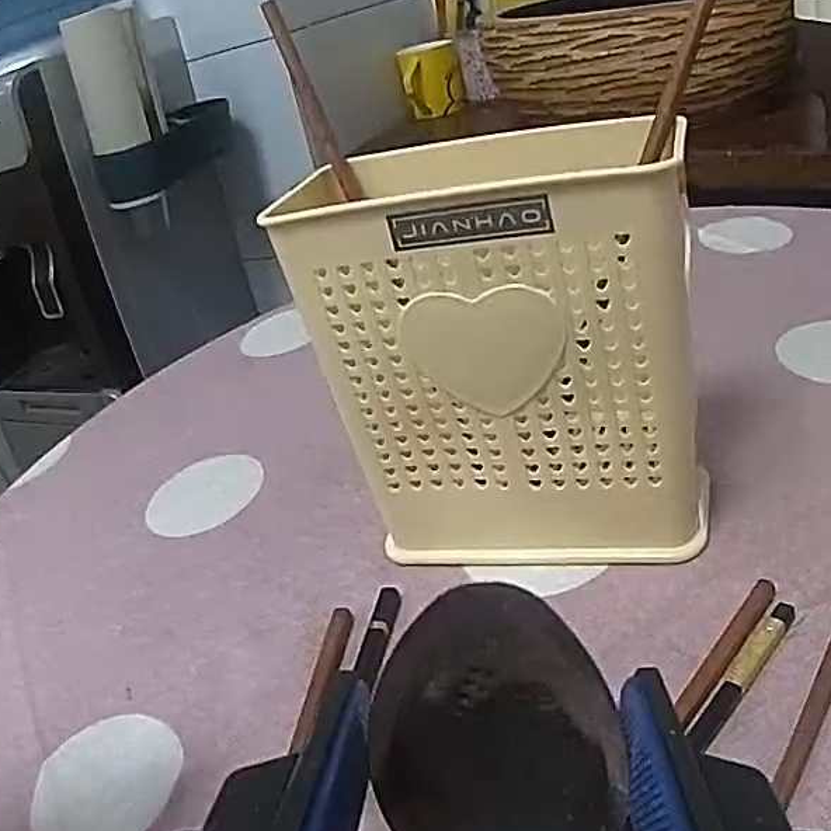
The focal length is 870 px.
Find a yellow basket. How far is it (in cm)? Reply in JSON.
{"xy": [499, 305], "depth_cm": 27.7}
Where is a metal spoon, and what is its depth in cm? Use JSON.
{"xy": [499, 755], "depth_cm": 10.9}
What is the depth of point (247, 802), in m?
0.092
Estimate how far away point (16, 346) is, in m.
1.066
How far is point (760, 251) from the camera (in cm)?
55.9
